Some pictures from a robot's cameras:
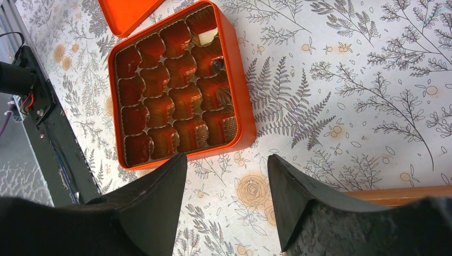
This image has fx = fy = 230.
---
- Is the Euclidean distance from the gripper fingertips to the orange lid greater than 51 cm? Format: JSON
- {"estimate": false}
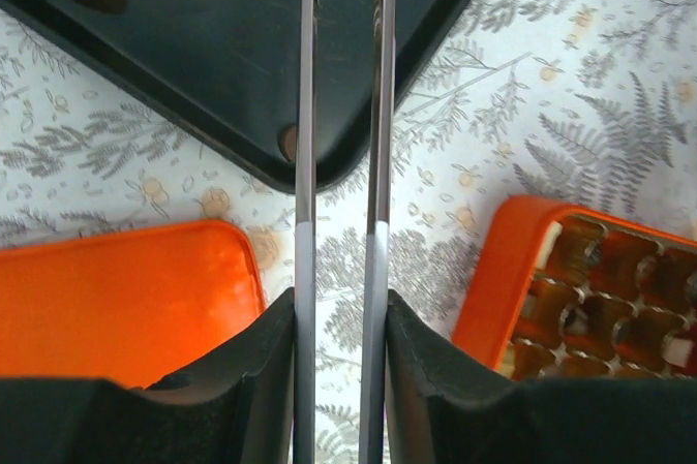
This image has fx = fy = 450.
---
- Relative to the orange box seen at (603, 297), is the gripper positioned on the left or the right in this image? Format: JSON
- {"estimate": "left"}
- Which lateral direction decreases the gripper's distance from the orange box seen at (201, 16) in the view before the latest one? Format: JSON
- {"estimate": "left"}
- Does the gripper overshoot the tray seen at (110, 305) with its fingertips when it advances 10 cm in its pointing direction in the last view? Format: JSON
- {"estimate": true}
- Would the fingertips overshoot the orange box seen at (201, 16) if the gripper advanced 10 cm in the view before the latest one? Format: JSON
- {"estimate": false}
